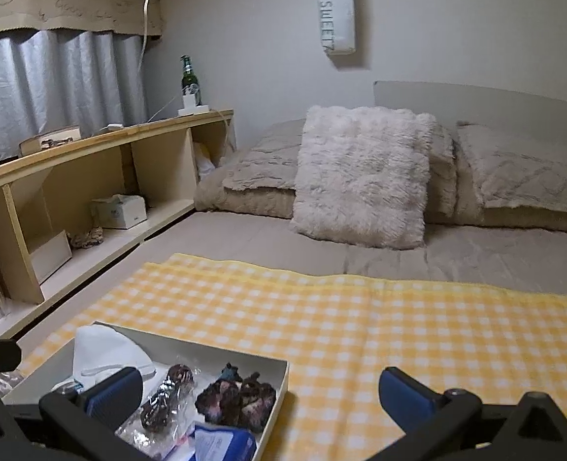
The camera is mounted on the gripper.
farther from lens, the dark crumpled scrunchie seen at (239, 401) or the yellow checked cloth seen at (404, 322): The yellow checked cloth
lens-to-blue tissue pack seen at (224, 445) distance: 28.6 cm
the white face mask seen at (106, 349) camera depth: 46.0 cm
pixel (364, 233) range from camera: 87.0 cm
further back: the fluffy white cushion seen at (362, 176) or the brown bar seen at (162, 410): The fluffy white cushion
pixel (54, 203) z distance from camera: 87.9 cm
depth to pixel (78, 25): 93.9 cm
